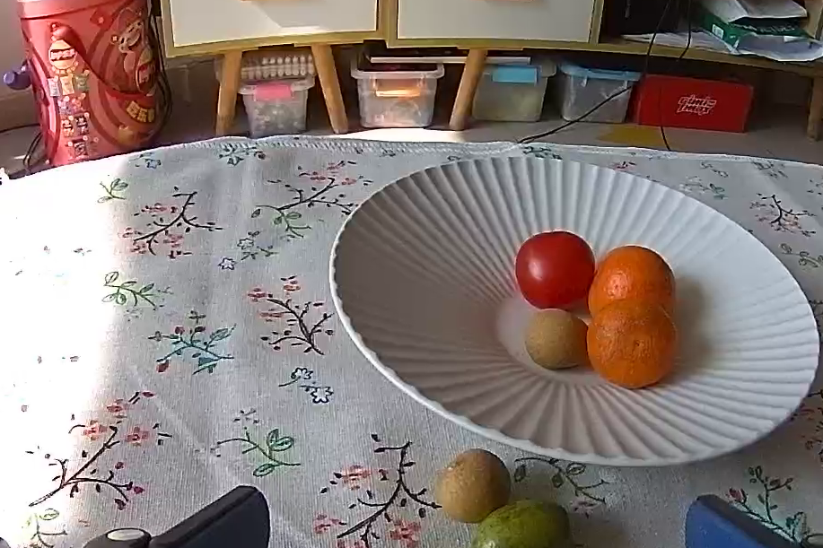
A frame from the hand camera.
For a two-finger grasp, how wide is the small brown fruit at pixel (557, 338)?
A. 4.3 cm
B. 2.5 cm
B

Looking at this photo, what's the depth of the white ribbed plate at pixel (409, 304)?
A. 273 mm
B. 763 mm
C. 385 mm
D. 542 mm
A

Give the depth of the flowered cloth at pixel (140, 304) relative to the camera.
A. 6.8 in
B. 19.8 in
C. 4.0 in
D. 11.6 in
D

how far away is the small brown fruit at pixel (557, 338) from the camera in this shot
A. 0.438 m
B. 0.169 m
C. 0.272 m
C

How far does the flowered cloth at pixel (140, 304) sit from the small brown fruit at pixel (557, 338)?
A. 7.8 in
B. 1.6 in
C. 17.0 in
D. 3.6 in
A

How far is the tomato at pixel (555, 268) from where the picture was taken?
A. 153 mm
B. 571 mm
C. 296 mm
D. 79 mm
C

